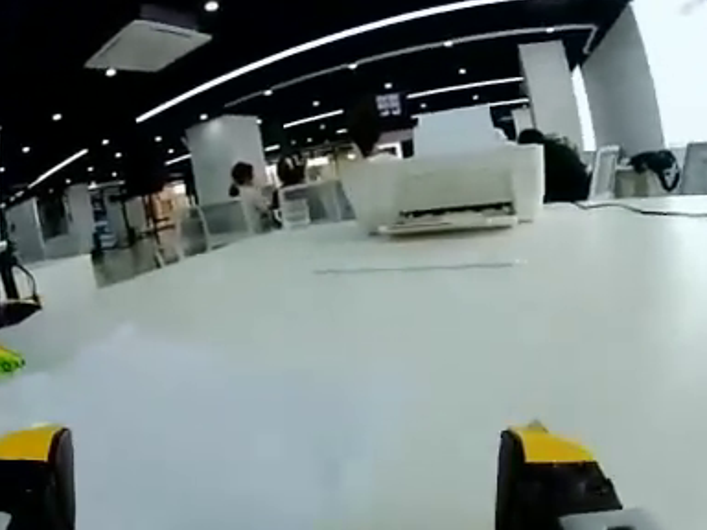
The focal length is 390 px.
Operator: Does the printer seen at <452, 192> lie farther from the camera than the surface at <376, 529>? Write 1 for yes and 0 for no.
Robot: 1
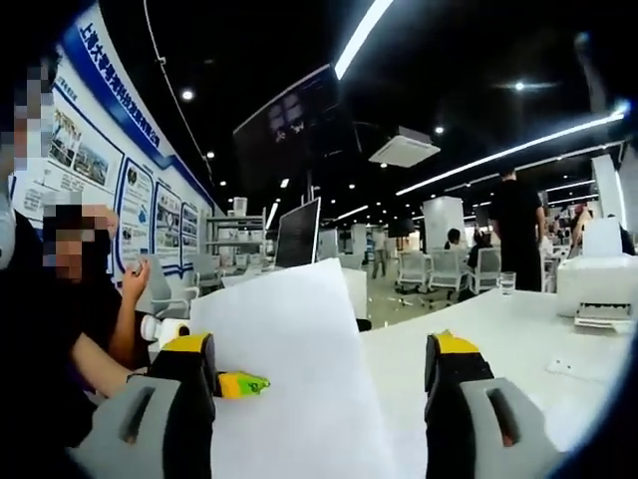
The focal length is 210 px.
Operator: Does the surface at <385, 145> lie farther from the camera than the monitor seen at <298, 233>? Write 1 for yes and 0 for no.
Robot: 1
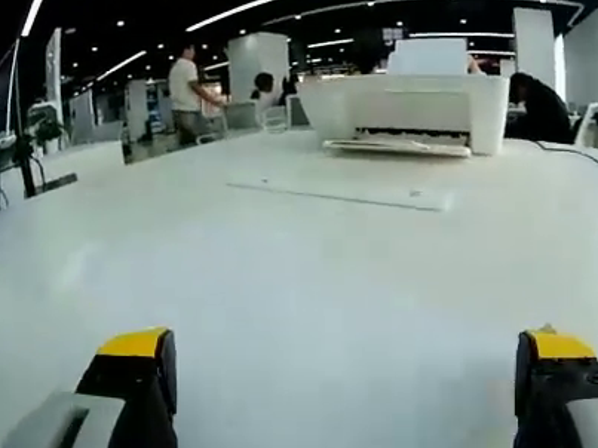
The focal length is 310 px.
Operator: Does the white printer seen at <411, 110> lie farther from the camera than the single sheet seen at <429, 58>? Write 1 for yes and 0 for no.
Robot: 0
